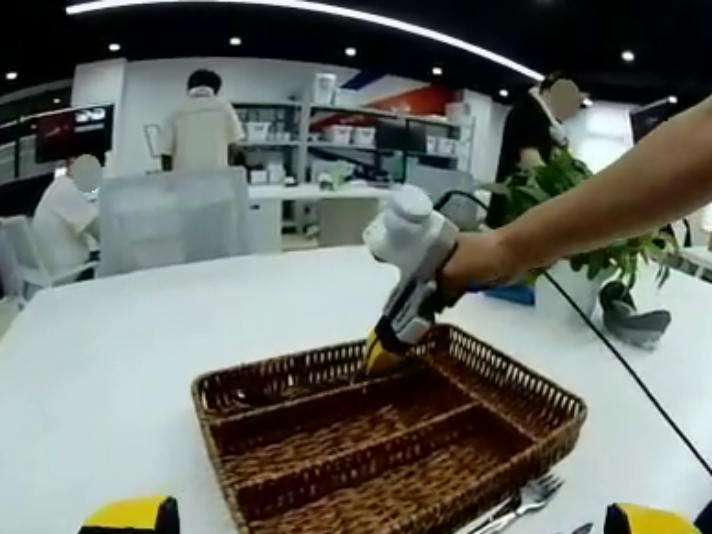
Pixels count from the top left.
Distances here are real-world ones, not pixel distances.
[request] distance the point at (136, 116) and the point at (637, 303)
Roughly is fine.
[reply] 5.3 metres.
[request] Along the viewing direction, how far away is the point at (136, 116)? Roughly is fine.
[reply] 4.1 metres.
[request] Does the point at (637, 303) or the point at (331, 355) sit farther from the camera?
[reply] The point at (637, 303).
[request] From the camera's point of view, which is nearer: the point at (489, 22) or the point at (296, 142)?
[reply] The point at (489, 22).
